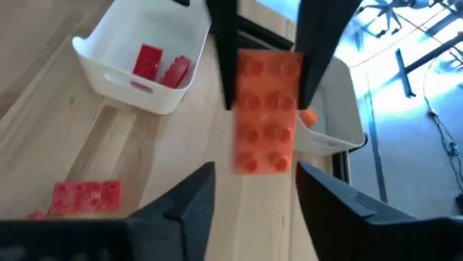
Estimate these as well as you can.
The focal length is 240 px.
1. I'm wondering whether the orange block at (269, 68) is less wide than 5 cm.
Yes.
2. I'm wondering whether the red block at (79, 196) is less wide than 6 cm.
Yes.
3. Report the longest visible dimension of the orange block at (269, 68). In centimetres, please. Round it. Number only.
6
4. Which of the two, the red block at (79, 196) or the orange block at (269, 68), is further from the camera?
red block
